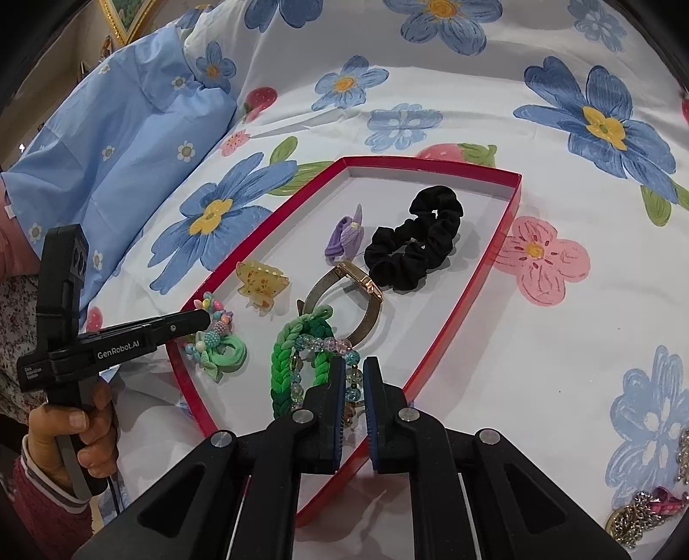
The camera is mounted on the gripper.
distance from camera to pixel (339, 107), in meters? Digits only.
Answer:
0.352
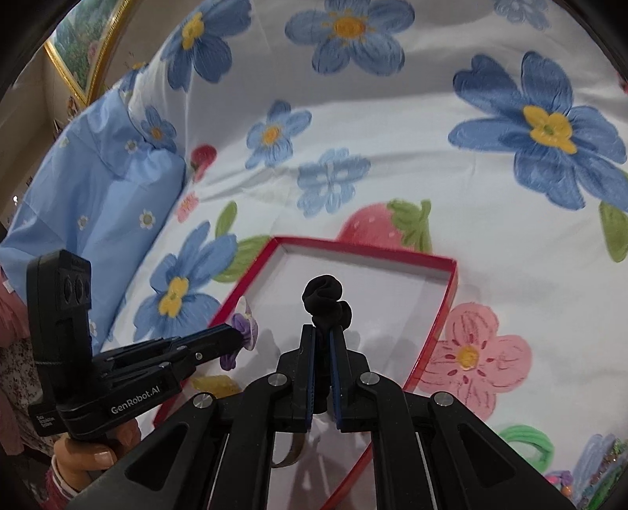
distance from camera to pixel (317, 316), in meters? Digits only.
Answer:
0.128
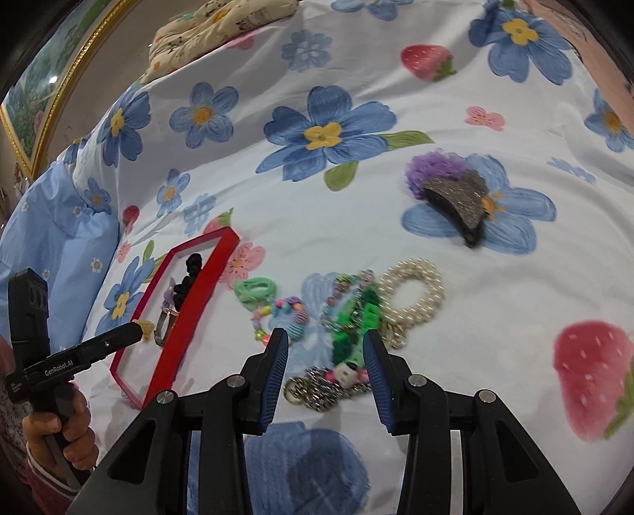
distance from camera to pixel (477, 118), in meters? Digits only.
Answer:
0.308
